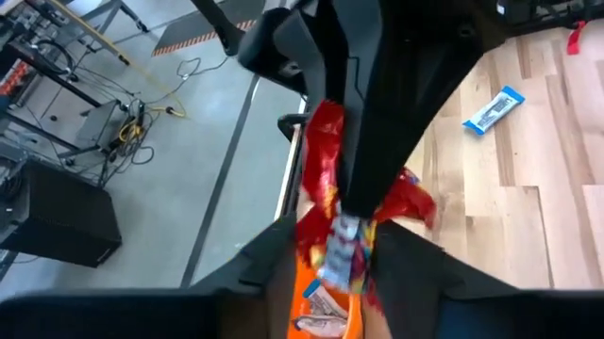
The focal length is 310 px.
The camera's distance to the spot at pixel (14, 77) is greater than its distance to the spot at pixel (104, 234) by 51 in.
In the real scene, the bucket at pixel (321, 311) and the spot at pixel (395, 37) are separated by 16 in, point to point.
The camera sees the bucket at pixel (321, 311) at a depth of 16 in.
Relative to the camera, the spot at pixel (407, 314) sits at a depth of 3 in.
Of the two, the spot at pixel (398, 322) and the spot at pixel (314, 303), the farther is the spot at pixel (314, 303).
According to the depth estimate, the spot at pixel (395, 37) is 4 in from the camera.
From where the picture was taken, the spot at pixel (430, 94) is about 4 in away.
